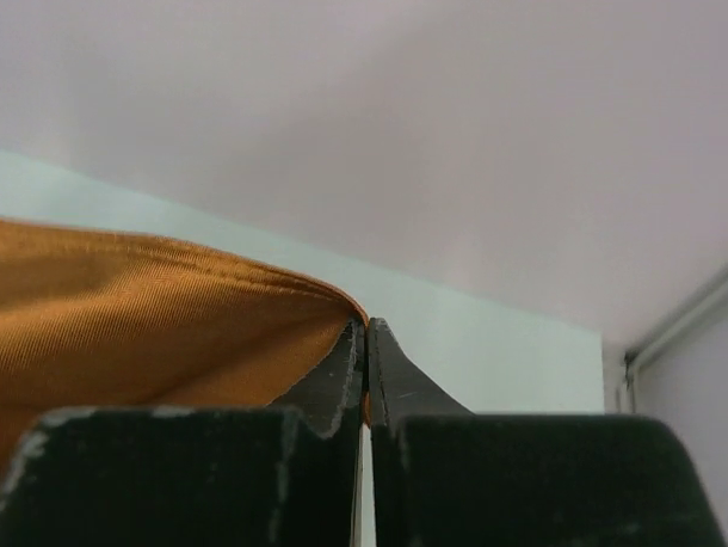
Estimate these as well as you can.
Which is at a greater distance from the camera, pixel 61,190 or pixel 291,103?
pixel 61,190
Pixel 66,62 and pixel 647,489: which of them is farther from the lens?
pixel 66,62
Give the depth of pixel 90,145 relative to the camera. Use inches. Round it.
27
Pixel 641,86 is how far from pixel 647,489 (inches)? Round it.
20
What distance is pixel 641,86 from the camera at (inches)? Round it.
17
